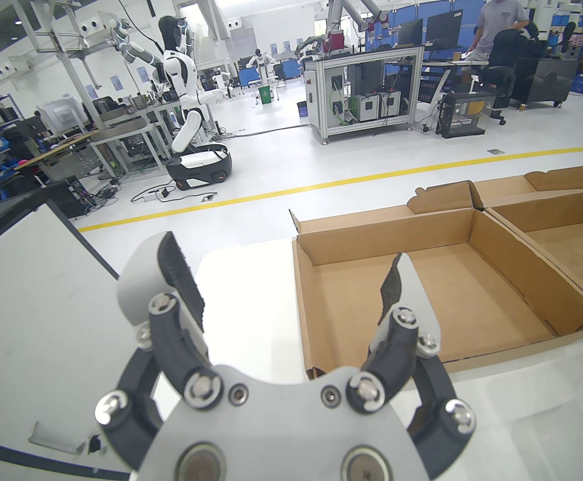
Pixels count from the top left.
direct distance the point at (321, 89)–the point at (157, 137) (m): 2.34
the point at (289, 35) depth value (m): 4.77
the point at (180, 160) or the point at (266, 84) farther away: point at (266, 84)
